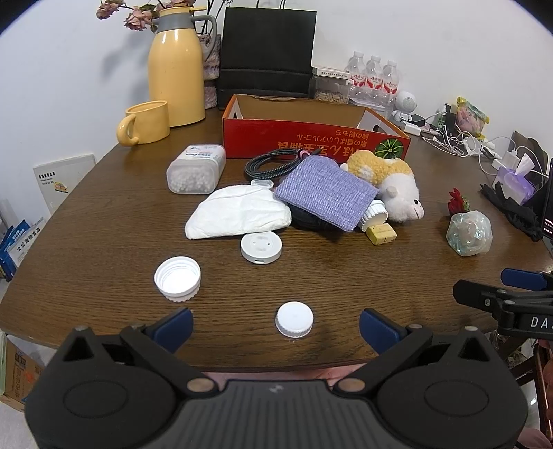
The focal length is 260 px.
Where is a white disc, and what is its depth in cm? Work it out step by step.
Pixel: (261, 247)
Opposite edges: (240, 250), (282, 246)
Size in pixels = √((282 - 240)² + (250 - 246)²) = 42 px
Actual size ≈ 4.0 cm
Distance = focal length · actual size / size in pixels = 260 · 4.0 / 42 = 24.8 cm
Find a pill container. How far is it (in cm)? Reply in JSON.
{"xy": [197, 169], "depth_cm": 30.0}
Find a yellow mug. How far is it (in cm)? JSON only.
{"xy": [147, 123], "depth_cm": 42.6}
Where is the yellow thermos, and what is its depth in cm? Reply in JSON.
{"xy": [176, 69], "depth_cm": 43.3}
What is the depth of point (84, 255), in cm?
23.1
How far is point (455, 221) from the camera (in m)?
0.274
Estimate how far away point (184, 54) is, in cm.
41.9
